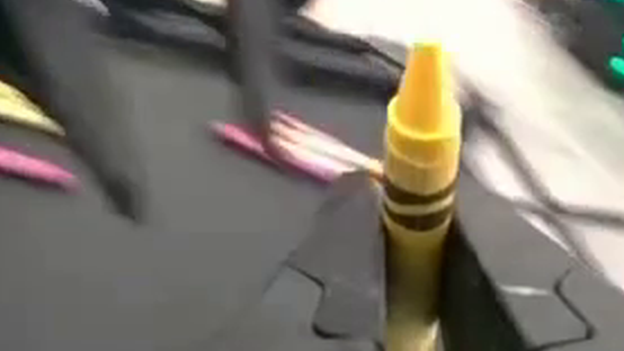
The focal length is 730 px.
When you look at this picture and think about how far things are from the camera, which would you say is nearer, the surface at (x=91, y=84) or the surface at (x=483, y=48)? -> The surface at (x=91, y=84), it seems.
Does the gap between the lens and the surface at (x=210, y=255) exceed 670 millimeters? Answer yes or no. -> no
If you measured from the camera, would the surface at (x=271, y=190) or the surface at (x=104, y=127) be closer? -> The surface at (x=104, y=127), I think.
